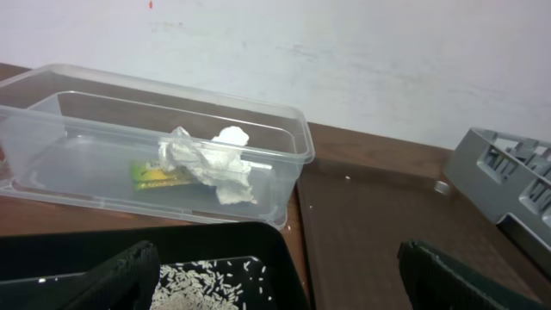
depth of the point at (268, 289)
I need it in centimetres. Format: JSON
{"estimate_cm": 25.9}
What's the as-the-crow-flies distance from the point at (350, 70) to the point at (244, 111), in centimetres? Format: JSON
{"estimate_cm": 29.2}
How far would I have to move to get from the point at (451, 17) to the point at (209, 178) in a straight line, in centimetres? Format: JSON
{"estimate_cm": 54.4}
